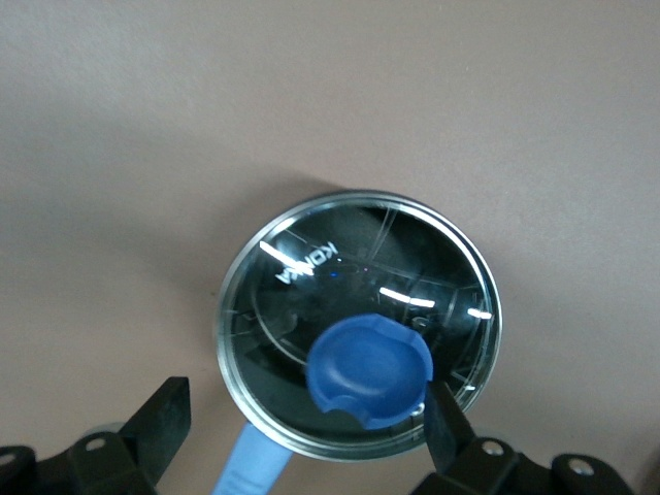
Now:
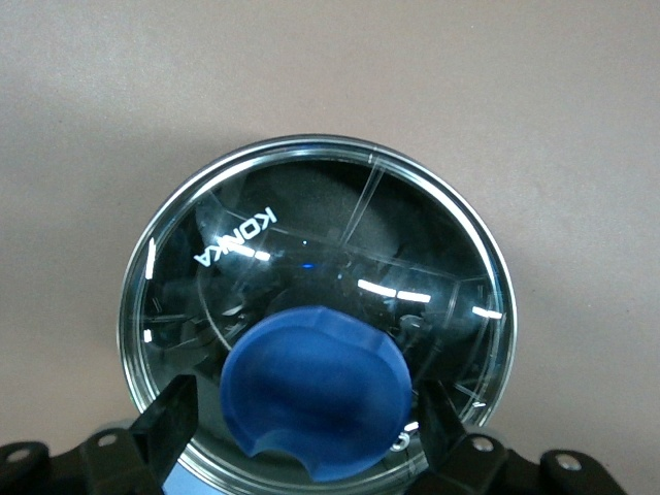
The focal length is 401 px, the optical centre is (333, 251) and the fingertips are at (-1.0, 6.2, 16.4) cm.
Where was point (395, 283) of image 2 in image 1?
[409, 291]
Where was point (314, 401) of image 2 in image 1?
[370, 377]
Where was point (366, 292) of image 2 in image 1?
[388, 298]
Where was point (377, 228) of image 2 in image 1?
[394, 248]
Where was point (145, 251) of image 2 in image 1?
[239, 271]
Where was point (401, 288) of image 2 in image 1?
[413, 295]
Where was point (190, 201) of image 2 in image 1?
[272, 236]
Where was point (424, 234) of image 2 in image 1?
[430, 254]
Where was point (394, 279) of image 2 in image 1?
[408, 289]
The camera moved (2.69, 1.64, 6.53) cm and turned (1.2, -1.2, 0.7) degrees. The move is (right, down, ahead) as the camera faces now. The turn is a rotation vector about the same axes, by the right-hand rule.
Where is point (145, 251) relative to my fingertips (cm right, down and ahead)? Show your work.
Same point in image 1: (239, 271)
Lens distortion: small
Corrected for the turn = (239, 271) rotated by (-1.2, 1.2, -0.7) degrees = (248, 280)
Parallax in x = 248 - 145 = 103 px
Pixels from centre = 248 - 333 = -85 px
Depth = (focal length * move right - pixels from centre * move ahead) / parallax = (401 * 2.69 - (-85) * 6.53) / 103 = (1078.69 - (-555.05)) / 103 = 1633.74 / 103 = 15.9 cm
Right of the camera = (x - centre x) * depth / focal length = (145 - 333) * 15.9 / 401 = -7.5 cm
Down from the camera = (y - centre y) * depth / focal length = (251 - 251) * 15.9 / 401 = 0.0 cm
From the fingertips = (right, down, depth) - fingertips = (-7.5, 0.0, 15.9) - (-1.0, 6.2, 16.4) = (-6.5, -6.2, -0.5) cm
Between the fingers? no
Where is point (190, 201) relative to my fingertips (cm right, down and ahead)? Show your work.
Same point in image 1: (272, 236)
Lens distortion: small
Corrected for the turn = (272, 236) rotated by (-1.2, 1.2, -0.7) degrees = (280, 245)
Parallax in x = 280 - 190 = 90 px
Pixels from centre = 280 - 333 = -53 px
Depth = (focal length * move right - pixels from centre * move ahead) / parallax = (401 * 2.69 - (-53) * 6.53) / 90 = (1078.69 - (-346.09)) / 90 = 1424.78 / 90 = 15.8 cm
Right of the camera = (x - centre x) * depth / focal length = (190 - 333) * 15.8 / 401 = -5.6 cm
Down from the camera = (y - centre y) * depth / focal length = (201 - 251) * 15.8 / 401 = -2.0 cm
From the fingertips = (right, down, depth) - fingertips = (-5.6, -2.0, 15.8) - (-1.0, 6.2, 16.4) = (-4.6, -8.2, -0.6) cm
Between the fingers? no
